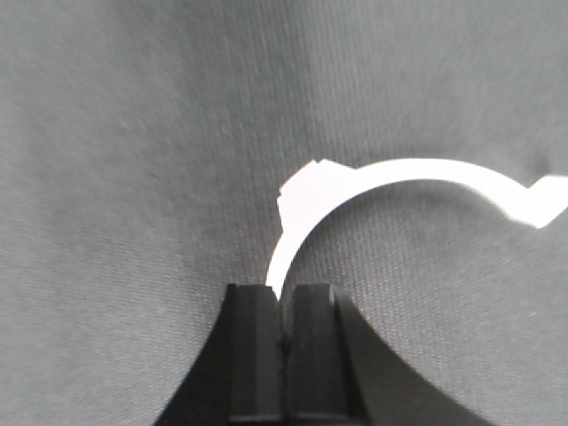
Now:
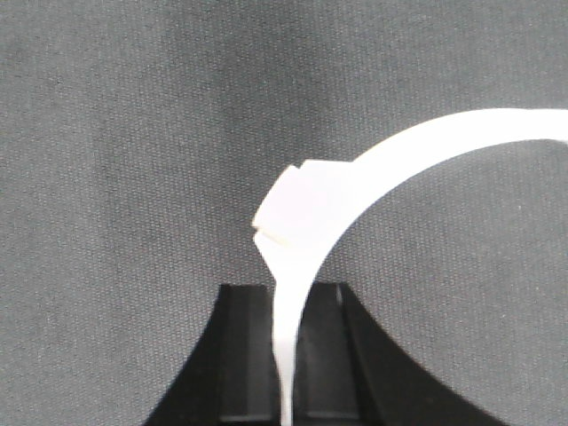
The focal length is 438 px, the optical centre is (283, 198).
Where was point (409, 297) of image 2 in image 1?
[420, 300]
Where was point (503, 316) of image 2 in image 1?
[535, 315]
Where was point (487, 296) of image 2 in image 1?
[515, 293]
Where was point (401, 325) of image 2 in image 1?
[411, 333]
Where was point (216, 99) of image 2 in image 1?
[161, 64]
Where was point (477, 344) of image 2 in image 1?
[504, 350]
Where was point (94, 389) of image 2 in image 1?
out of view
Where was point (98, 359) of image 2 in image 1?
[47, 396]
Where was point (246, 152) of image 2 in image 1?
[206, 131]
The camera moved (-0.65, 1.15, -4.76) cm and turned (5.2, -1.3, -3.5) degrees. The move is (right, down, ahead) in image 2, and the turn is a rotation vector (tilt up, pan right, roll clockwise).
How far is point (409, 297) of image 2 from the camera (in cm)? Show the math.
In image 1: (420, 300)
Lens distortion: small
With the camera's turn undone = (420, 300) rotated by (-5.2, 1.3, 3.5) degrees = (427, 353)
Shift in y = 353 − 297 = 56 px
Pixels from centre = 353 − 198 = 155 px
Depth = (focal length × move down − pixels from centre × move ahead) / shift = (438 × 1.15 − 155 × (-4.76)) / 56 = (503.7 − (-737.8)) / 56 = 1241.5 / 56 = 22.2 cm
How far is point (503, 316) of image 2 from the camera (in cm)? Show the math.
In image 1: (535, 315)
Lens distortion: small
With the camera's turn undone = (535, 315) rotated by (-5.2, 1.3, 3.5) degrees = (547, 377)
Shift in y = 377 − 316 = 61 px
Pixels from centre = 377 − 198 = 179 px
Depth = (focal length × move down − pixels from centre × move ahead) / shift = (438 × 1.15 − 179 × (-4.76)) / 61 = (503.7 − (-852.04)) / 61 = 1355.74 / 61 = 22.2 cm
